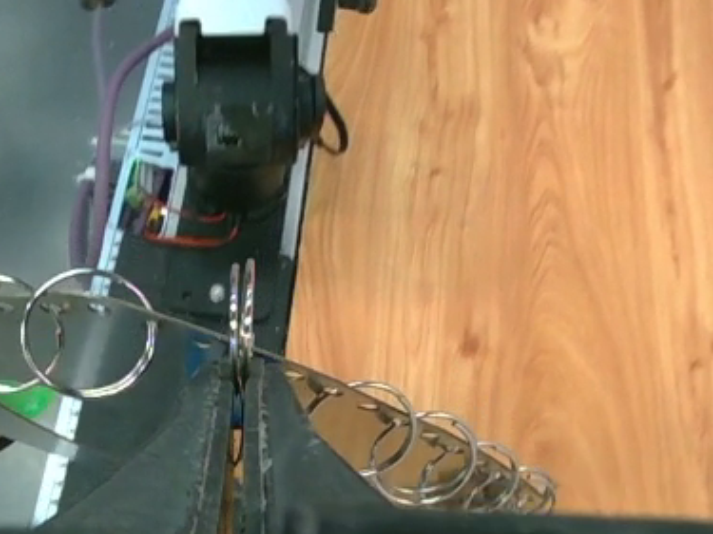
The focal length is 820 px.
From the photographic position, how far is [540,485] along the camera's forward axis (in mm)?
495

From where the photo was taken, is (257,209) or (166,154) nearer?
(257,209)

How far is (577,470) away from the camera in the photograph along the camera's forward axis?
503mm

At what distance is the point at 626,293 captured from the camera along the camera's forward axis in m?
0.562

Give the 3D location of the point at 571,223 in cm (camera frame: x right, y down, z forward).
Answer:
(14.3, -2.9, 58.2)

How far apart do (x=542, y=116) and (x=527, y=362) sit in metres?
0.194

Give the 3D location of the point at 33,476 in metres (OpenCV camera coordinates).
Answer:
(-0.190, 0.124, 0.457)

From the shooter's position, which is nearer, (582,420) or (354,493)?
(354,493)

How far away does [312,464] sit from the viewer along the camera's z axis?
95mm

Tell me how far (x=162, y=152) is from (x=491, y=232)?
0.235 metres

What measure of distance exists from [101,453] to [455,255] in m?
0.263

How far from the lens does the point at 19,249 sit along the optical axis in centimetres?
52.3

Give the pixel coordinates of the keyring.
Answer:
(381,426)

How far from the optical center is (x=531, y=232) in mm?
575

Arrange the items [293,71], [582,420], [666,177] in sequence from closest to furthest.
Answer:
[293,71] → [582,420] → [666,177]

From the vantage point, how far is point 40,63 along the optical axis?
59.5cm

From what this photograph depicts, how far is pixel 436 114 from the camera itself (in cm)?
61.2

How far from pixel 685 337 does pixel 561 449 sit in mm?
116
